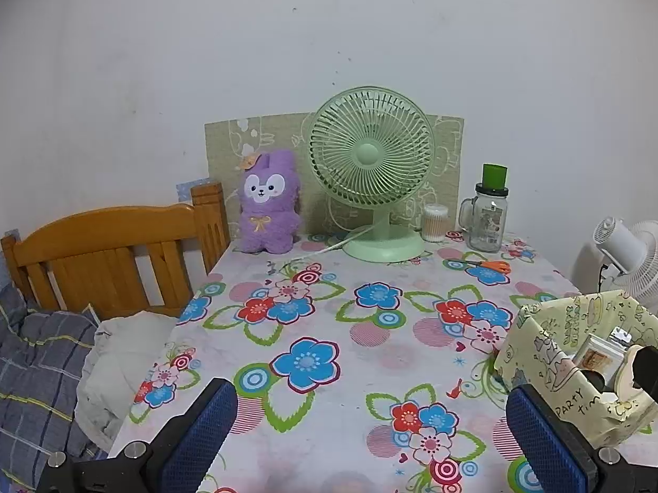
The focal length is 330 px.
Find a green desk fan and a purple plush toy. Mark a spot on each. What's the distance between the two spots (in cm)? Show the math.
Green desk fan: at (370, 147), depth ≈ 47.3 cm
Purple plush toy: at (270, 185), depth ≈ 62.0 cm
Difference in the image plane ≈ 20.4 cm
Depth difference = 62.0 - 47.3 = 14.7 cm
Distance = √(difference in the image plane² + depth difference²) = √(20.4² + 14.7²) = 25.1 cm
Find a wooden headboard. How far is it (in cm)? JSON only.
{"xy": [100, 280], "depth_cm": 70.1}
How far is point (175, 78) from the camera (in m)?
0.528
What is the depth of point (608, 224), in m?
0.688
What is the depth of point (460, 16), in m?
0.522
